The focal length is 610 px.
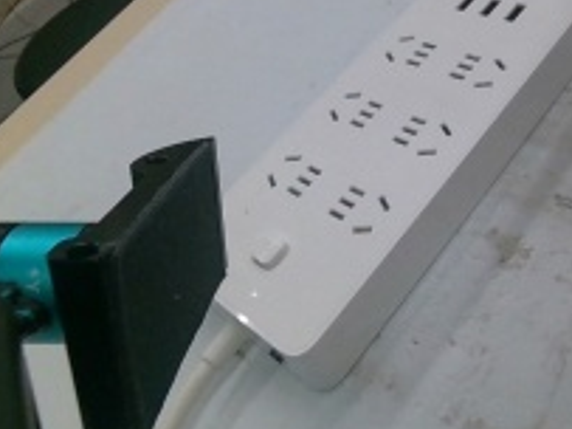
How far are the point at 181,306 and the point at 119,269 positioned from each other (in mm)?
19

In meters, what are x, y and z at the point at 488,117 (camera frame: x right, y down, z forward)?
(0.083, -0.040, 0.239)

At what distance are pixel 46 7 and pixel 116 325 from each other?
2516 millimetres

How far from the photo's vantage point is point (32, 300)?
0.084 m

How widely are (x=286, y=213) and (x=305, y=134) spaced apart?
44mm

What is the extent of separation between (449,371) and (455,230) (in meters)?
0.058

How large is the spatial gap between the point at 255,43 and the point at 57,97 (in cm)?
16.2

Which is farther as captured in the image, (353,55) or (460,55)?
(353,55)

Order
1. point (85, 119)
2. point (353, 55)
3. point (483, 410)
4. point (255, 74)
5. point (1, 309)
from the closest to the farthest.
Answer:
point (1, 309)
point (483, 410)
point (353, 55)
point (255, 74)
point (85, 119)

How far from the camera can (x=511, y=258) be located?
23.0 cm

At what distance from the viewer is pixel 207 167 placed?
0.334 ft

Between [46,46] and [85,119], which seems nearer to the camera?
[85,119]

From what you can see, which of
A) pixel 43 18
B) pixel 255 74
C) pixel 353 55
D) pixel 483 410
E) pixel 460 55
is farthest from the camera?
pixel 43 18

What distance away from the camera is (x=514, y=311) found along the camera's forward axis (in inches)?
8.54

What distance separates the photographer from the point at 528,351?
207 mm

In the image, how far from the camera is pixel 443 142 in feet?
0.790

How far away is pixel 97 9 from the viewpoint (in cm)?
107.3

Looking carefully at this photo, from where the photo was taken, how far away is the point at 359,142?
0.260 m

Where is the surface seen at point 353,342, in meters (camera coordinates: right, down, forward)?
(0.025, 0.047, 0.226)

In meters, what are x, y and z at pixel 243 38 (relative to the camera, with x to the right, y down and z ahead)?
(-0.027, -0.117, 0.408)

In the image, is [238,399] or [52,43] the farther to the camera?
[52,43]

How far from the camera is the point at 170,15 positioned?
1.537ft

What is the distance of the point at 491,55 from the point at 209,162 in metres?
0.198
